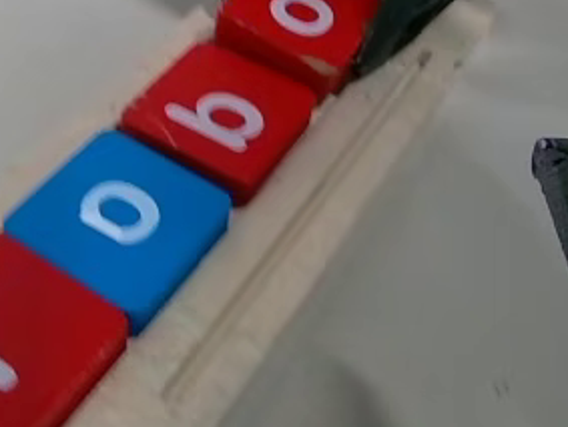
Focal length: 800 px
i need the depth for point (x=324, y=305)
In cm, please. Somewhere near 13.6 cm.
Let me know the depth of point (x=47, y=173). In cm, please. I'd estimate 14.6 cm.
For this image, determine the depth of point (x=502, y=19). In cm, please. Looks like 19.9 cm.
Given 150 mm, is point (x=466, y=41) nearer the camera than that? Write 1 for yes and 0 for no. 0
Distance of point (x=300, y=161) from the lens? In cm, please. It's about 15.3 cm away.
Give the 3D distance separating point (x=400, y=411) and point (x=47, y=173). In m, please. They're about 0.075 m apart.
